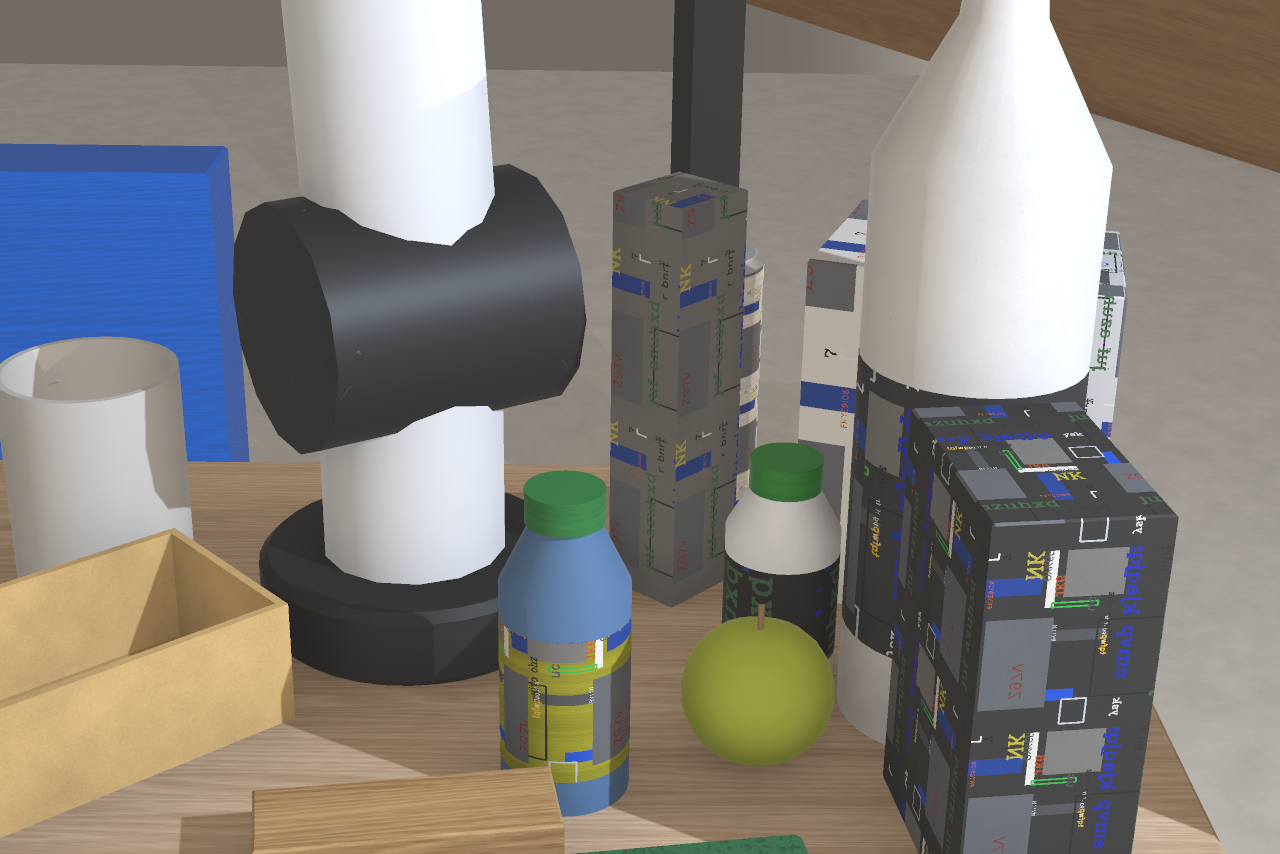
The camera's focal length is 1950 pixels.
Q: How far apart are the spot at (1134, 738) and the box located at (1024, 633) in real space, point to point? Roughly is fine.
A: about 6 centimetres
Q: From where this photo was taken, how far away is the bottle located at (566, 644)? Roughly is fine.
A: about 71 centimetres
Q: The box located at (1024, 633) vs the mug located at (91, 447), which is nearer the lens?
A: the box
